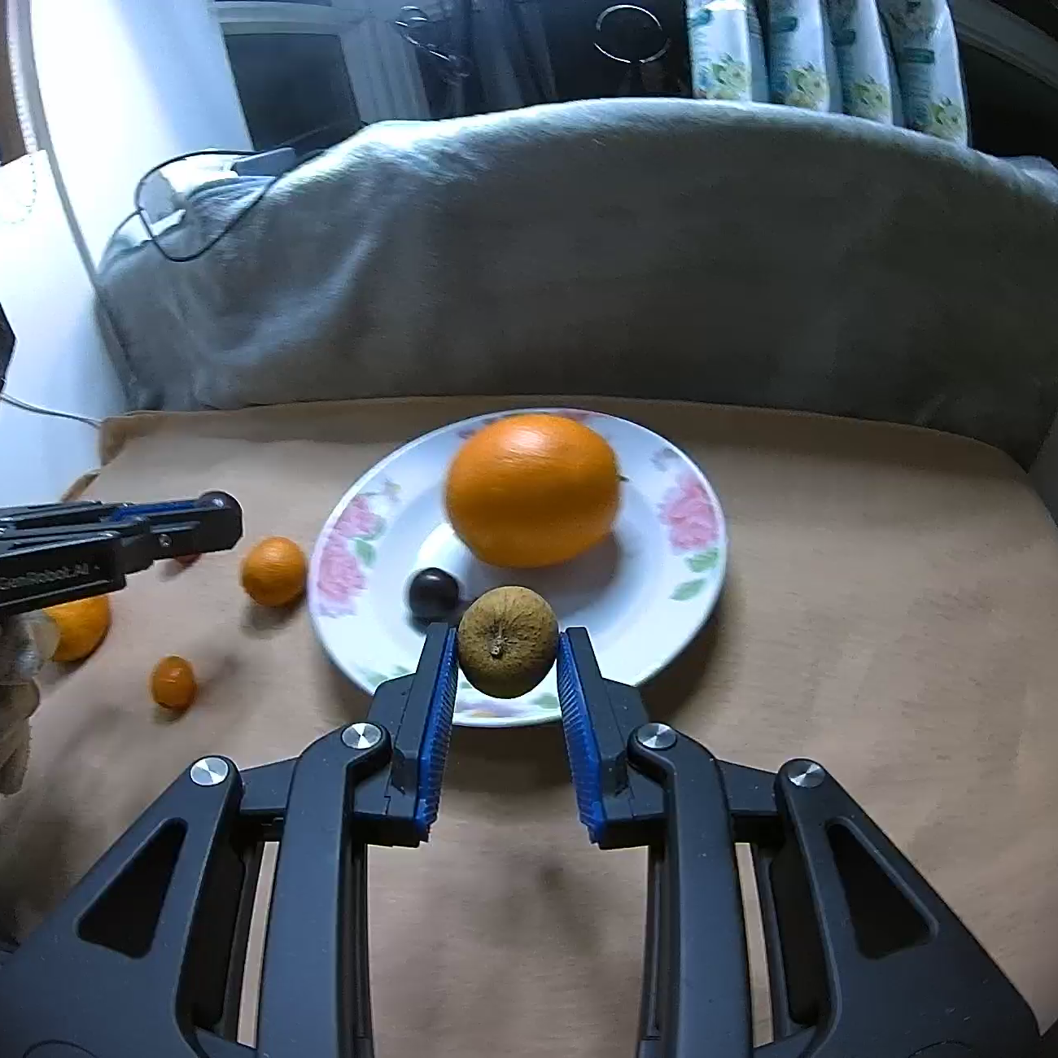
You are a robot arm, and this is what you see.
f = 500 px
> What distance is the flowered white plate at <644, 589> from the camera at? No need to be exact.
Approx. 19 cm
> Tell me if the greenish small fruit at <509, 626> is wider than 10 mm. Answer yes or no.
Yes
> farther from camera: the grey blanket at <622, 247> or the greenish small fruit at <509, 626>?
The grey blanket
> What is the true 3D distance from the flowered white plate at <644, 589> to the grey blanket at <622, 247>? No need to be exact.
Approx. 17 cm
